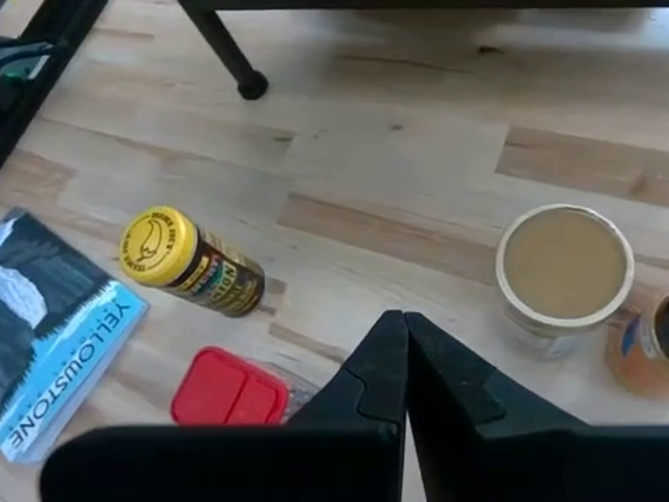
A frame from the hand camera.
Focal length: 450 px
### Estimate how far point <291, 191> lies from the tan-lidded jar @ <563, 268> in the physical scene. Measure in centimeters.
Approx. 24.6 centimeters

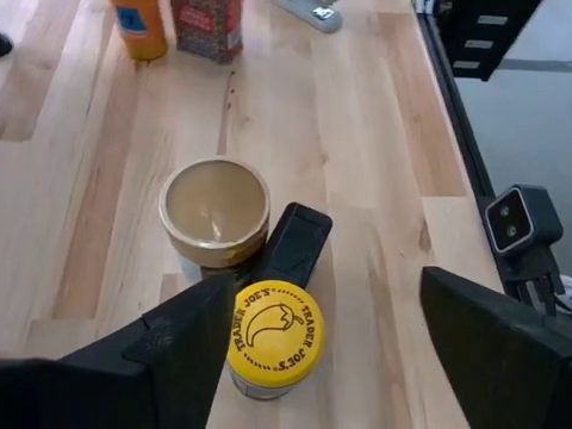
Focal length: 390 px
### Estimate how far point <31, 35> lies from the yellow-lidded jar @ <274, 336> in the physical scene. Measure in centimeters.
Approx. 44.1 centimeters

